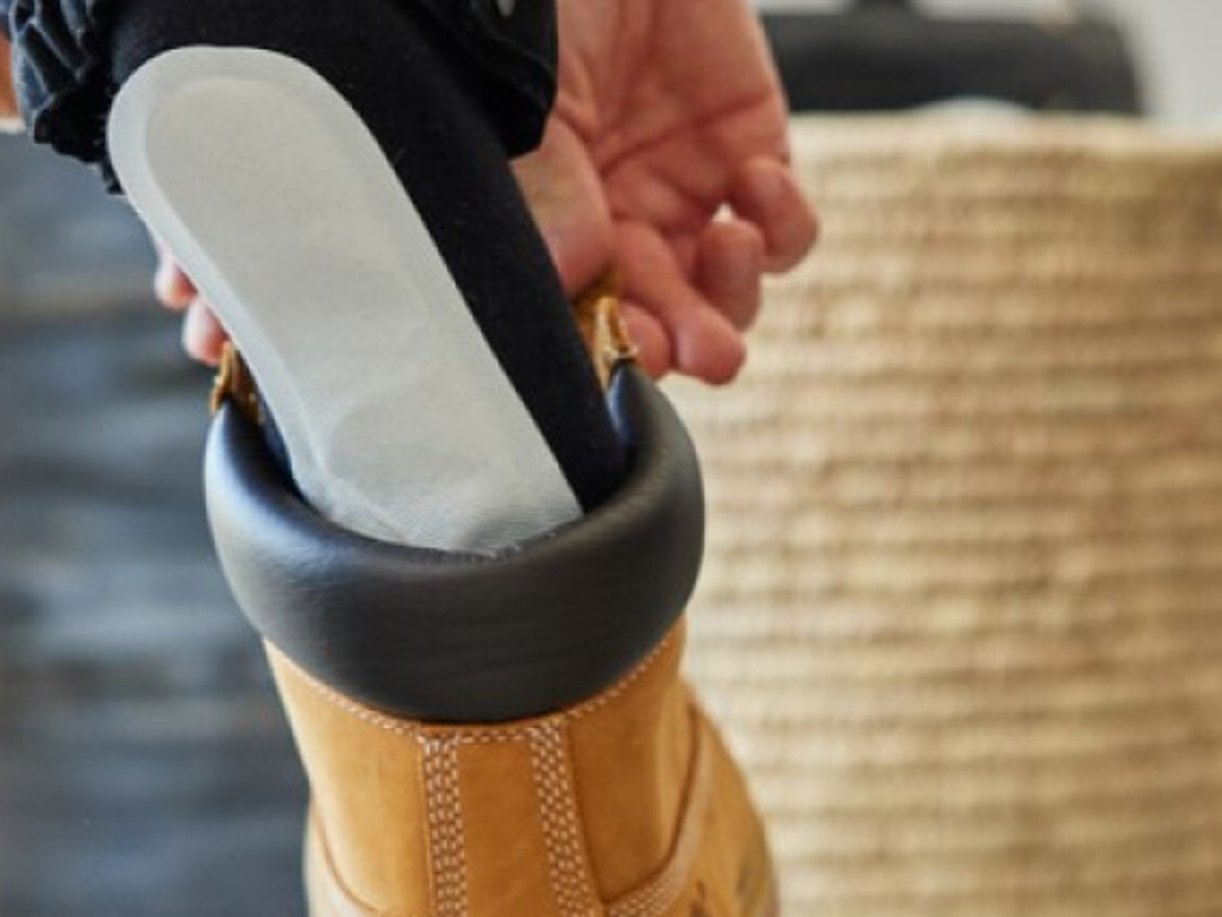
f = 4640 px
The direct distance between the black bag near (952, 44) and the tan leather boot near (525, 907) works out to 2.2 ft.
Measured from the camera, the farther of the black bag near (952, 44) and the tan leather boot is the black bag.
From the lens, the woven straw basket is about 4.9 ft away.
